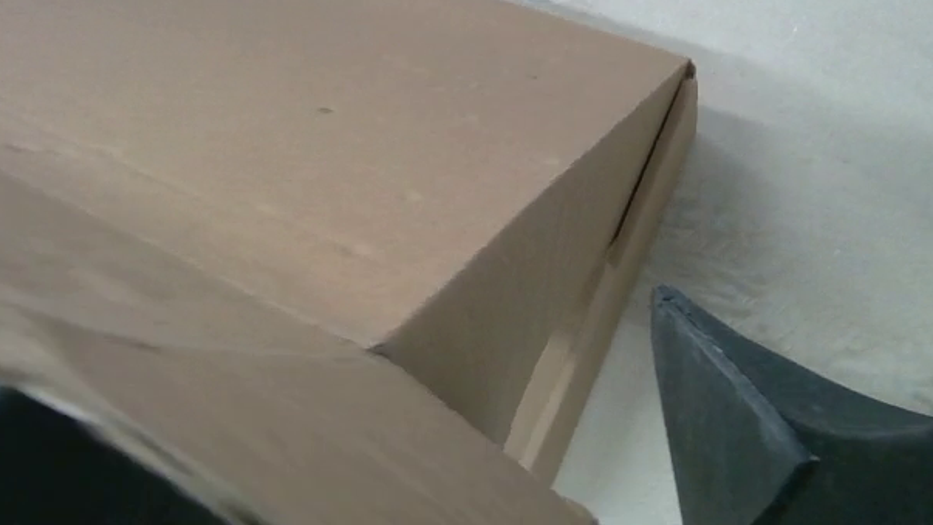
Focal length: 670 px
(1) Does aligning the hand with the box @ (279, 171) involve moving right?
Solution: No
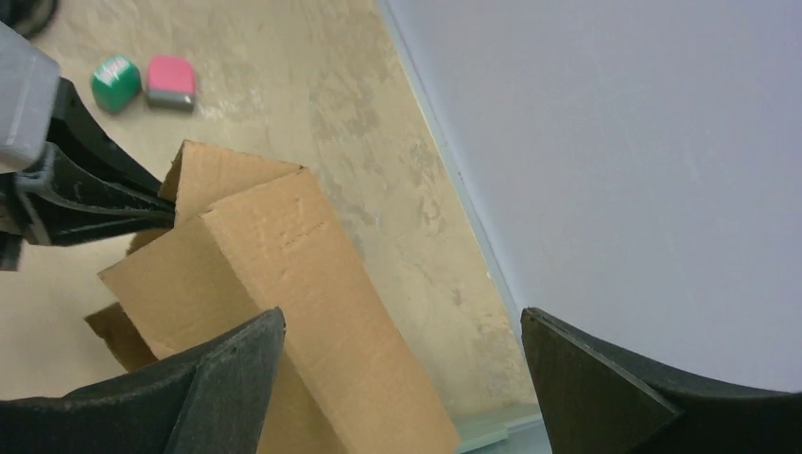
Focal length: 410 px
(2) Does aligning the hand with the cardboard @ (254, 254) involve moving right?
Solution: No
